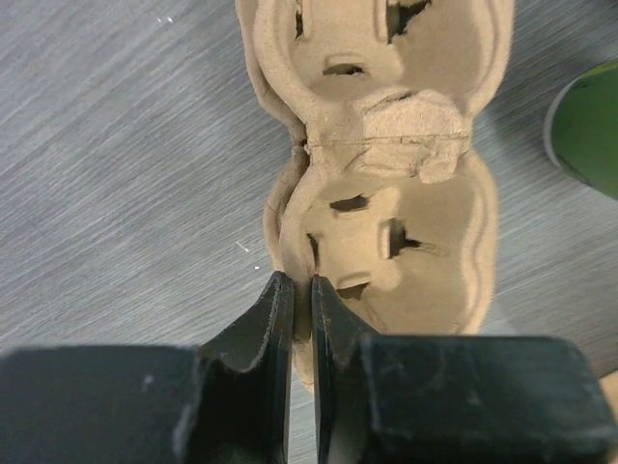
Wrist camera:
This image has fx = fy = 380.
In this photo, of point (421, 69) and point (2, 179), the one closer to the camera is point (421, 69).
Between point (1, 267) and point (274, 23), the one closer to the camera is point (274, 23).
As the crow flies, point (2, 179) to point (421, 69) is 28.4 centimeters.
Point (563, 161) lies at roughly 19.8 centimeters from the camera.
